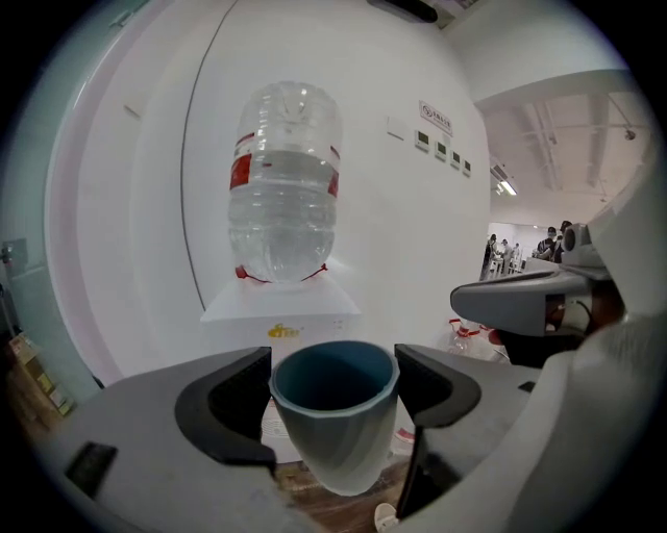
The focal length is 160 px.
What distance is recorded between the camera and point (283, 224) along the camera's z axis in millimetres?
262

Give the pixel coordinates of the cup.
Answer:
(336,417)

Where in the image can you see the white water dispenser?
(280,313)

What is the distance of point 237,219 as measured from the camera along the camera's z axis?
257mm

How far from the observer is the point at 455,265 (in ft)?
2.670

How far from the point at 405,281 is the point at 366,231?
12.68 inches

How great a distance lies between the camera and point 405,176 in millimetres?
580

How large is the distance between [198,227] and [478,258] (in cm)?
155.3

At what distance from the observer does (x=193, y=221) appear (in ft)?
1.221

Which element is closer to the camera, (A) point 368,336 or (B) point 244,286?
(B) point 244,286

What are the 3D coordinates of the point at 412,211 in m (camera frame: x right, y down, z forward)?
(0.343, -0.243, 0.628)

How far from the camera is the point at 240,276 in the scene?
0.297m

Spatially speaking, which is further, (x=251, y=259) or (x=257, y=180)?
(x=251, y=259)

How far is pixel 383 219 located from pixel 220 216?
57.0 centimetres

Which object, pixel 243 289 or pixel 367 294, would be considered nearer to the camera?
pixel 243 289

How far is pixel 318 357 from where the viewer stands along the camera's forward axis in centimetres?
9.6

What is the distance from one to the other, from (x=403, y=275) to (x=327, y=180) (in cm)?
56.9

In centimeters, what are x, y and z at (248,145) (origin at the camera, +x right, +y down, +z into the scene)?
(-15.4, -21.9, 21.9)

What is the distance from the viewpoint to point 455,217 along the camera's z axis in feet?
2.389
